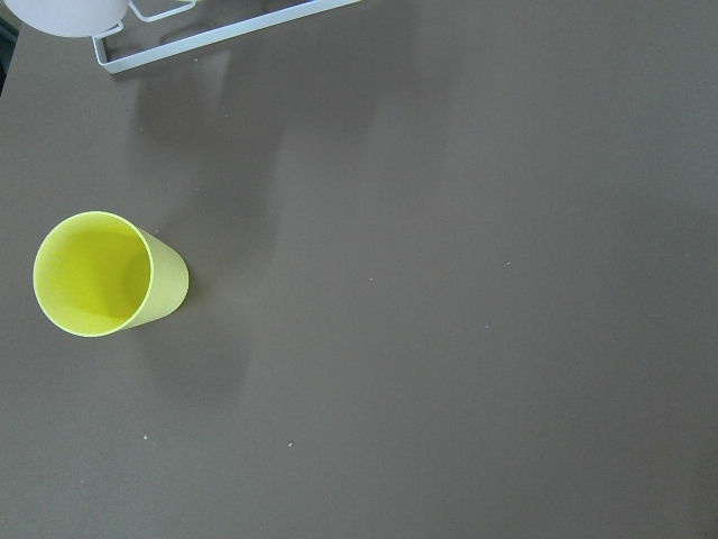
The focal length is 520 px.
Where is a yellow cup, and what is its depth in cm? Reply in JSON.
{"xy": [108, 272], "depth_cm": 37.5}
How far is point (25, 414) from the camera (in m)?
0.392
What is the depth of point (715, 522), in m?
0.355
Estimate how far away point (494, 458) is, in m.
0.368
